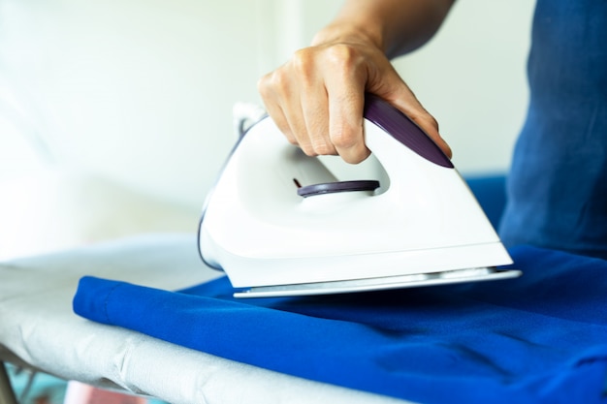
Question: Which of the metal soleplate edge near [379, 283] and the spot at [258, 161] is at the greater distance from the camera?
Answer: the spot at [258, 161]

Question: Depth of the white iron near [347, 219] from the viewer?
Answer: 77.6 centimetres or so.

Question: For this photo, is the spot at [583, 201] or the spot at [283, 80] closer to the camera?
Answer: The spot at [283, 80] is nearer the lens.

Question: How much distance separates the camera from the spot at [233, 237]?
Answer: Roughly 82.7 centimetres from the viewpoint.

